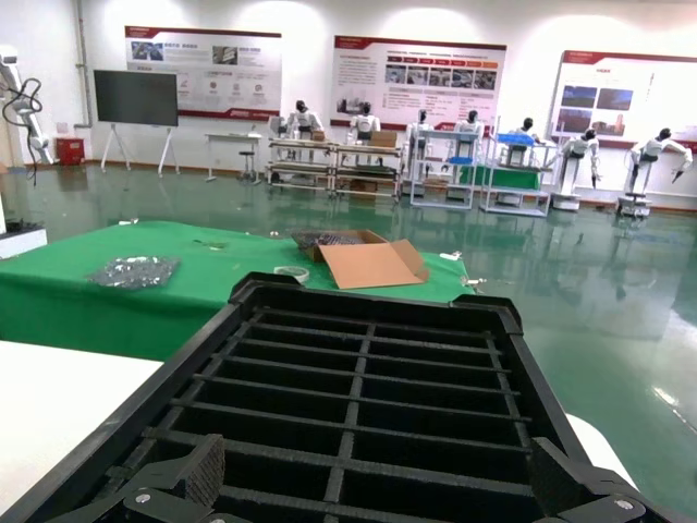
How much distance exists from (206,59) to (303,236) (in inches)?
271.35

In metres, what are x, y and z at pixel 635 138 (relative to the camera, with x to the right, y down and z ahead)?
(3.986, -1.757, 5.912)

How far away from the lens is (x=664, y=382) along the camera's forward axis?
7.543ft

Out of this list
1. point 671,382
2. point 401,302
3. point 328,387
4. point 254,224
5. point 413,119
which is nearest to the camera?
point 328,387

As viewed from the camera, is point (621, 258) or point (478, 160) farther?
point (478, 160)

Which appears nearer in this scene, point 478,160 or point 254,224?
point 254,224

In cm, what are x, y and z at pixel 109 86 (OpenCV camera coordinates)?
(-381.0, -280.6, 666.7)

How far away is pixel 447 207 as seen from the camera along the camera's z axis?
628.8 cm

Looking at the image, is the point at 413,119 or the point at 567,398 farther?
the point at 413,119

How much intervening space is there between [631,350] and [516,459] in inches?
111.72

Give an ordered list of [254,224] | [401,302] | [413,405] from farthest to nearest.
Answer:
[254,224] → [401,302] → [413,405]

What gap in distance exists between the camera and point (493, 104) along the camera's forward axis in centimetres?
626.0

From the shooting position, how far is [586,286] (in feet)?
11.916

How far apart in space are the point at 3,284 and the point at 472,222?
5152 millimetres

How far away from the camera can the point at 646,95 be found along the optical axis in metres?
5.765

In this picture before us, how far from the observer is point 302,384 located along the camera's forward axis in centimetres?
41.2

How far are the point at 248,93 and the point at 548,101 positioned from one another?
4632 mm

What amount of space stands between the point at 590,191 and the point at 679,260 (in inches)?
73.40

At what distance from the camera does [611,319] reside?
3023mm

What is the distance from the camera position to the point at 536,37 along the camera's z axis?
19.388 ft

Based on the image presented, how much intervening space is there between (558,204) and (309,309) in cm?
645.3

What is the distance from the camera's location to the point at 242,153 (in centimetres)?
710.2

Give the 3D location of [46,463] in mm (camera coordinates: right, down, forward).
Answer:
(-319, 209, 442)
